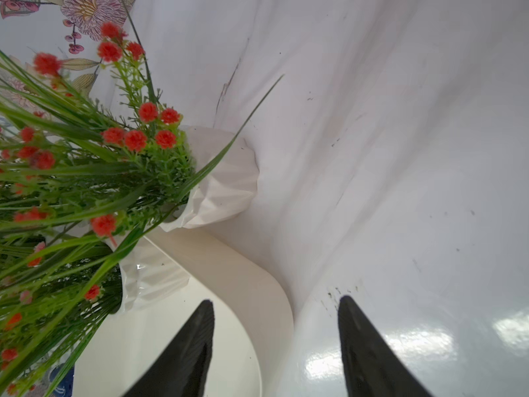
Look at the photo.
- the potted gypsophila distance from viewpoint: 17 cm
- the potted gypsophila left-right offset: 17 cm to the left
